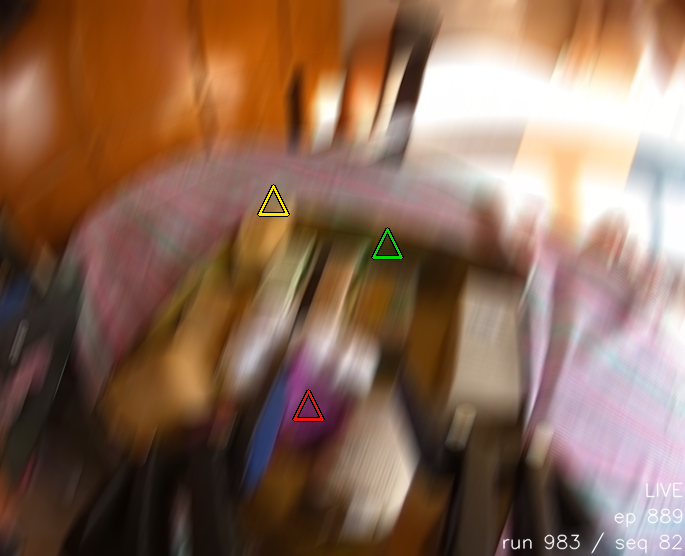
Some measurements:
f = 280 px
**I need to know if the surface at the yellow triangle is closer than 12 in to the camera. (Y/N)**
N.

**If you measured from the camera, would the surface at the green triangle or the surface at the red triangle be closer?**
That's the surface at the red triangle.

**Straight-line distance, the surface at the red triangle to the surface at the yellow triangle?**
My estimate is 13.3 in.

